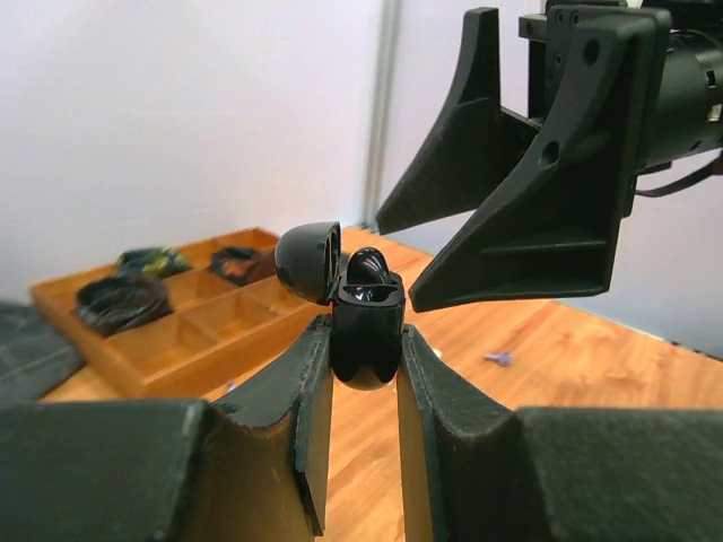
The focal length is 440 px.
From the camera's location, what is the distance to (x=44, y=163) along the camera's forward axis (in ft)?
1.720

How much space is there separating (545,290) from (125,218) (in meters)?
0.614

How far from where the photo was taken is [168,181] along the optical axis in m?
0.654

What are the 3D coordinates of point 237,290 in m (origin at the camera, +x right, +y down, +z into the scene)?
(-0.165, 0.020, 0.556)

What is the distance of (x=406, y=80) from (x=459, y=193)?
748 mm

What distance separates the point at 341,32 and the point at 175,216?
1.487 ft

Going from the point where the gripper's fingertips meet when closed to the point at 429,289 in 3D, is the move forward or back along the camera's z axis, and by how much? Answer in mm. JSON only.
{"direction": "forward", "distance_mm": 33}

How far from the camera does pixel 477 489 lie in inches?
1.78

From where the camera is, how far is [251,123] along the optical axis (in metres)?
0.728

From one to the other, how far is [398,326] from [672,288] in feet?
2.478

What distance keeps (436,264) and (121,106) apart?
56.5cm

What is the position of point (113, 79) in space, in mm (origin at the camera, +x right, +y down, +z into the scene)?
(-322, -247, 550)

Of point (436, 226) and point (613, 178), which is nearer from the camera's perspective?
point (613, 178)

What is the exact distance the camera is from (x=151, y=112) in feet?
1.966

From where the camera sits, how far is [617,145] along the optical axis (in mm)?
147

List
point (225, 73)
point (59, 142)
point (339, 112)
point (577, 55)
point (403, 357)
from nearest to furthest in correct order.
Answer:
point (403, 357)
point (577, 55)
point (59, 142)
point (225, 73)
point (339, 112)

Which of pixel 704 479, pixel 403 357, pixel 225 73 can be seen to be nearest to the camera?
pixel 704 479

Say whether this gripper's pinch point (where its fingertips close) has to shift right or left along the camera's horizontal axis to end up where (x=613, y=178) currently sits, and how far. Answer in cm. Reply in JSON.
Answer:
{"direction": "right", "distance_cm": 8.7}

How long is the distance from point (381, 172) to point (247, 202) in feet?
1.140

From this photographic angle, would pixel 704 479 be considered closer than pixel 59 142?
Yes

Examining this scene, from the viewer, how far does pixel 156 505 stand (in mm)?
34

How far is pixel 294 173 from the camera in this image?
841mm

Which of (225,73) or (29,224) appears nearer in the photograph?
(29,224)

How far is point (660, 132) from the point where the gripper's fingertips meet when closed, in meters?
0.145

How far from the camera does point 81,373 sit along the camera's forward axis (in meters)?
0.458

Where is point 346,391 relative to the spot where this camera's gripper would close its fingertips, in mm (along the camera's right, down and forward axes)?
(-23, 107, 326)

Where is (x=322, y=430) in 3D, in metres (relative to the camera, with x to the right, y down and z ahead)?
(-0.011, 0.038, 0.107)
